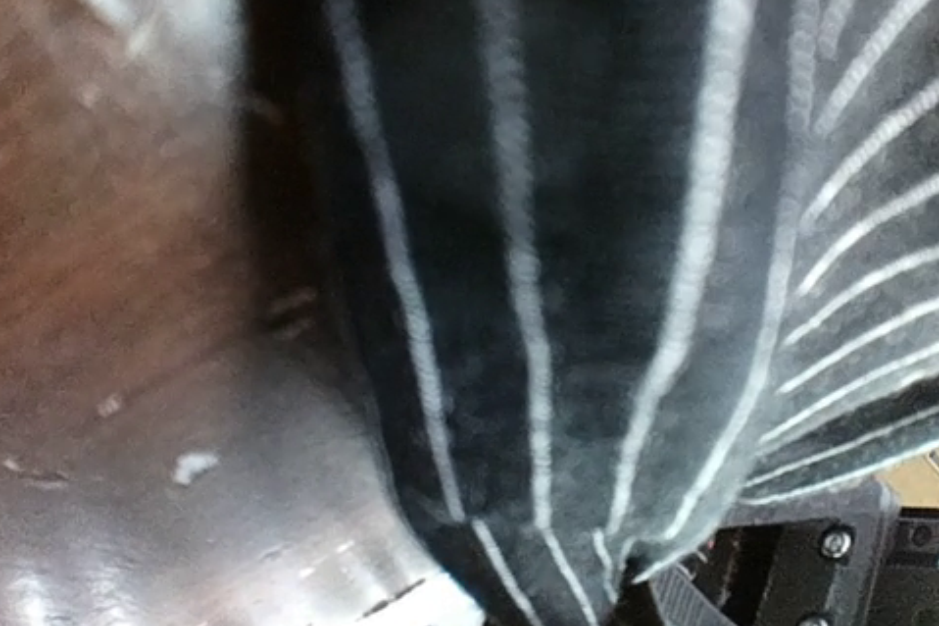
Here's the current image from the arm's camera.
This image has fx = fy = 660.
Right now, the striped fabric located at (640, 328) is 6.6 centimetres from the gripper tips.
